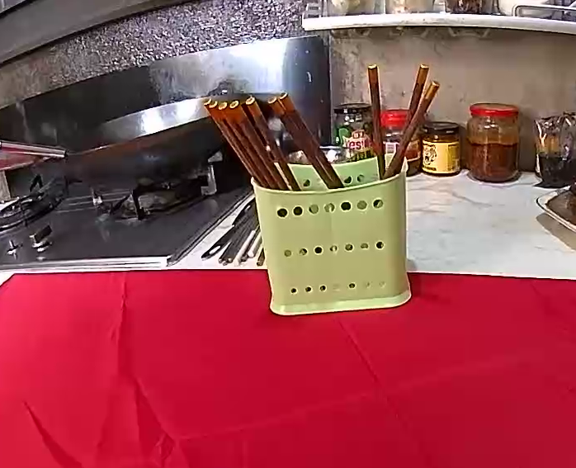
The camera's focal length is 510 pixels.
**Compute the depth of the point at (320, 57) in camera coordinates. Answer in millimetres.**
Its depth is about 931 millimetres.

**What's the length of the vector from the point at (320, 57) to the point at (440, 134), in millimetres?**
It's about 272 millimetres.

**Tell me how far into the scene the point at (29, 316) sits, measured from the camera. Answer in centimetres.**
It's roughly 61.9 centimetres from the lens.

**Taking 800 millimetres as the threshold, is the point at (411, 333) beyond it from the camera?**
Nope

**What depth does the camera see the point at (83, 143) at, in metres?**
It's about 0.932 metres away.

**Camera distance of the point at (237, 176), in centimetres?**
Estimated at 95.5 centimetres.

